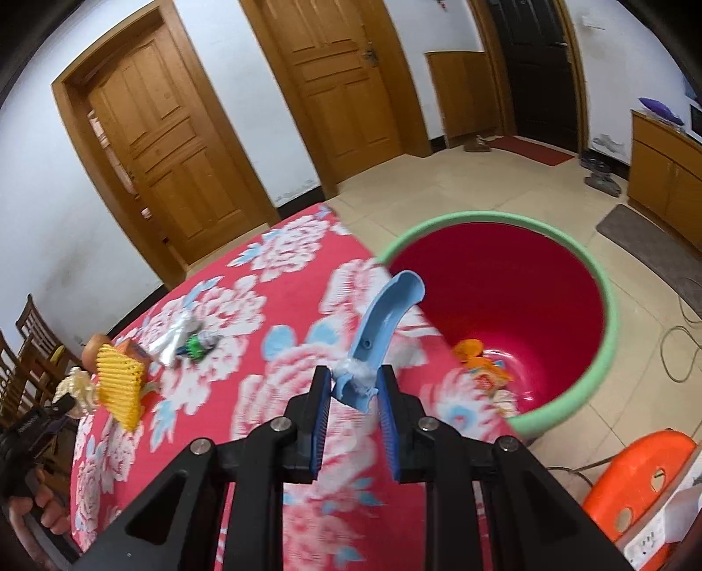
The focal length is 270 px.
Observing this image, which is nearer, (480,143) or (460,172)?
(460,172)

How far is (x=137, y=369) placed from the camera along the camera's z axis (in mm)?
213

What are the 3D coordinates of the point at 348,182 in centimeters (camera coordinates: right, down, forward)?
(-3.3, -95.7, 194.9)

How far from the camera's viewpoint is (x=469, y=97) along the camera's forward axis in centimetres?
164.8

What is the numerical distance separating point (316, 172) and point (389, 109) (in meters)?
0.92

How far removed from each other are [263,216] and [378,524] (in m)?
2.07

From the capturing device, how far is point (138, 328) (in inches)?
14.09

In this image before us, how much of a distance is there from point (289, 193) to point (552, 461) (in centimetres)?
192.9

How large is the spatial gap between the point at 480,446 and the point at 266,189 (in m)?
1.84

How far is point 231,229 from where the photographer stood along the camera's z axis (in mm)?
1869

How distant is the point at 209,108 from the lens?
1.12 meters

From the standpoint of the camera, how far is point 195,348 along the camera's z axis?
23.3 cm

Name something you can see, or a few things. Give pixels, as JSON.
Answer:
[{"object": "orange plastic stool", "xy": [636, 466]}, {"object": "clear plastic bag", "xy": [173, 336]}]

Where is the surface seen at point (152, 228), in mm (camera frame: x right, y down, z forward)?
(-1490, -571, 1537)

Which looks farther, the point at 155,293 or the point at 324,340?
the point at 155,293

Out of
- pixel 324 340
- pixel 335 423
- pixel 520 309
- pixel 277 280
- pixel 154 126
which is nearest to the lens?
pixel 335 423

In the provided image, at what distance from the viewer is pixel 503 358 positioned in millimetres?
387

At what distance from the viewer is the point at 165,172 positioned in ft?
4.66
